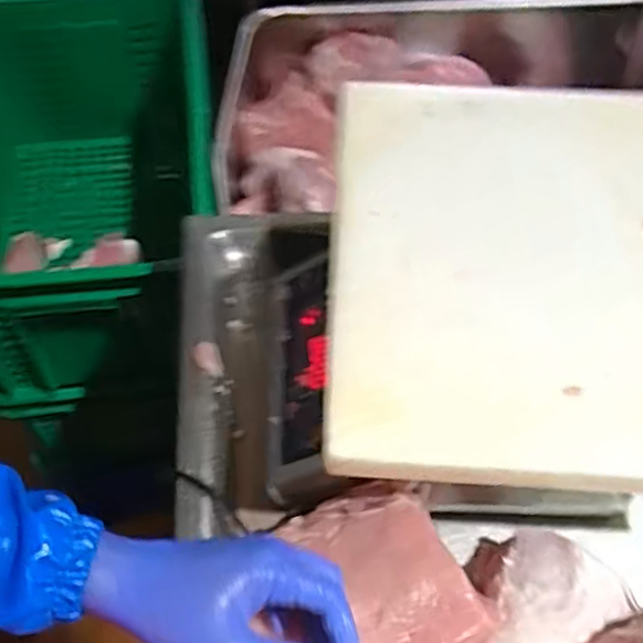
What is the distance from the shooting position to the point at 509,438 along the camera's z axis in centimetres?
45.9

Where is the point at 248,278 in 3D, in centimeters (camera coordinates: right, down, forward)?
(-7.1, -3.9, 70.8)

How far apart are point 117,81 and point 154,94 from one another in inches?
2.42

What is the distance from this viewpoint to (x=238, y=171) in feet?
3.716

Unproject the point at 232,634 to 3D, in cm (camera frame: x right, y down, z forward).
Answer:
(-4.6, 16.3, 36.6)

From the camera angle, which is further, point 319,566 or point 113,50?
point 113,50

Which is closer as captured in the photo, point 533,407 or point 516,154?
point 533,407

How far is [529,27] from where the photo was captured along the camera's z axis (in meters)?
1.243

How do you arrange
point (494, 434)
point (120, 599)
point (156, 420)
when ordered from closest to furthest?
point (120, 599) < point (494, 434) < point (156, 420)

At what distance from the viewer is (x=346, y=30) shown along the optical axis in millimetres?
1210

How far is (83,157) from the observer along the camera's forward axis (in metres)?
1.249

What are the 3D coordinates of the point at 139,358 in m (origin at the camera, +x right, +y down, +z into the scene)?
(-0.242, 0.051, 0.970)

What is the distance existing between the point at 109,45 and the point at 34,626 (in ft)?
3.128

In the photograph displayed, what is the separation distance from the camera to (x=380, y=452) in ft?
1.468

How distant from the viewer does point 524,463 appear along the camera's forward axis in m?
0.448

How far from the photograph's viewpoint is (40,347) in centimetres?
92.9

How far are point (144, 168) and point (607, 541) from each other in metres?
0.926

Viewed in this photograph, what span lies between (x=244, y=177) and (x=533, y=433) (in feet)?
2.516

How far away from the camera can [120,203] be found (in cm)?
124.5

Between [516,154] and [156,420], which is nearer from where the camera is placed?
[516,154]

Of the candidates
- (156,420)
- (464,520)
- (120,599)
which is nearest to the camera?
(120,599)

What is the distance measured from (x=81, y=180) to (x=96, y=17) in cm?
26.9

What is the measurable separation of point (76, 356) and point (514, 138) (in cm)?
60.3
